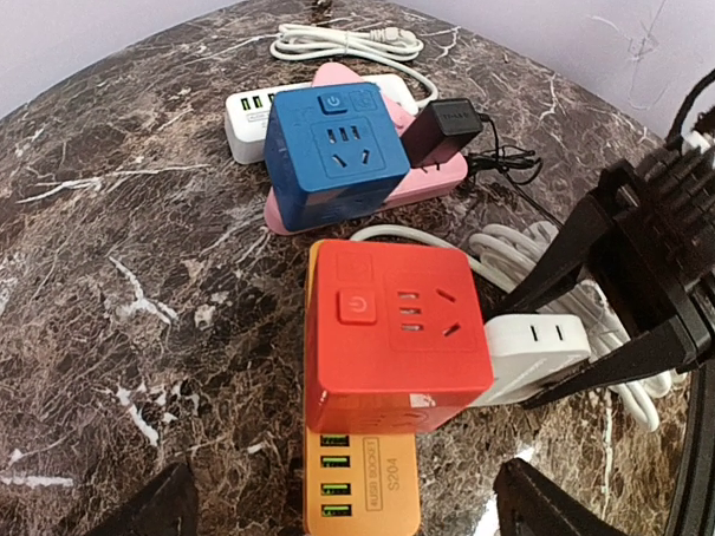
Operator: Give the depth of the spot at (245, 266) relative to the camera. (Unit: cm) Number only.
Robot: 24.7
Operator: Is it the spot at (414, 71) or the spot at (335, 474) that's closer to the camera?
Robot: spot at (335, 474)
Operator: Does the spot at (436, 21) sit beyond the 26 cm mark from the camera? (yes/no)
Robot: yes
Operator: If I'm looking through this camera, how far away is the spot at (46, 329)? (Unit: cm) Number only.
Robot: 19.6
Operator: So is the spot at (447, 230) further from the camera than 40 cm, would you say? (yes/no)
Robot: no
